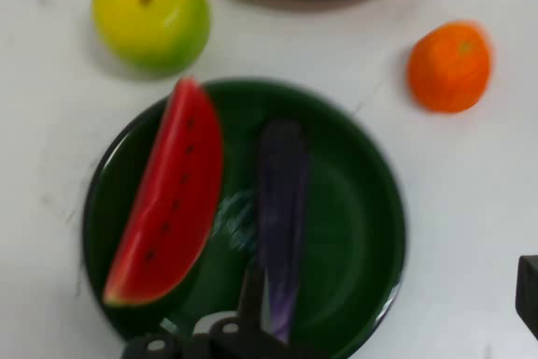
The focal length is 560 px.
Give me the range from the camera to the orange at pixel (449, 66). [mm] 392 mm
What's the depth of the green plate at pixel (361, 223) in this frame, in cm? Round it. 40 cm
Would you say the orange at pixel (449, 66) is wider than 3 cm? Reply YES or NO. YES
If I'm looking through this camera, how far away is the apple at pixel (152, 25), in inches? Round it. 15 in
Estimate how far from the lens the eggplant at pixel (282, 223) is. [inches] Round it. 15 in
